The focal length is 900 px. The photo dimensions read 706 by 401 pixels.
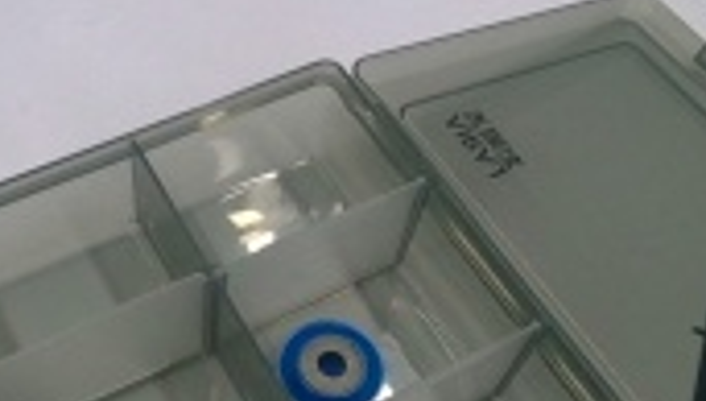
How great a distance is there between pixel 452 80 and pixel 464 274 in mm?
65

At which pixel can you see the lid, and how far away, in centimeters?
[637,200], 29.6 centimeters

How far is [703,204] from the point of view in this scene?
300 millimetres

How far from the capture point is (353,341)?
0.815ft

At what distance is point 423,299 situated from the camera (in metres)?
0.270

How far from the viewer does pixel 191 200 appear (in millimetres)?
278

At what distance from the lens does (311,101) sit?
0.272 m

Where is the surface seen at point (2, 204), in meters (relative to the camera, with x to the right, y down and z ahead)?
(-0.091, 0.001, 0.224)

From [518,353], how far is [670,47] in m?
0.162

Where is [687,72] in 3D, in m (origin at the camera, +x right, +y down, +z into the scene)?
(0.114, -0.044, 0.334)

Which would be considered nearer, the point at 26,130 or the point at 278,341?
the point at 278,341

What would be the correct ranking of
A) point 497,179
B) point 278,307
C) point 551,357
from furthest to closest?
point 497,179 → point 278,307 → point 551,357

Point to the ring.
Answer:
(332, 361)

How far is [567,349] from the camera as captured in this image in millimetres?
222

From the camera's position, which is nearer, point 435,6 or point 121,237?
point 121,237

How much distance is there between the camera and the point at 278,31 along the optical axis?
32.9 cm

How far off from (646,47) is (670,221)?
0.243ft

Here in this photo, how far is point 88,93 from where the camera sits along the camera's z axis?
29.9cm

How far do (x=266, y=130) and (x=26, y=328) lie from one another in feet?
0.299
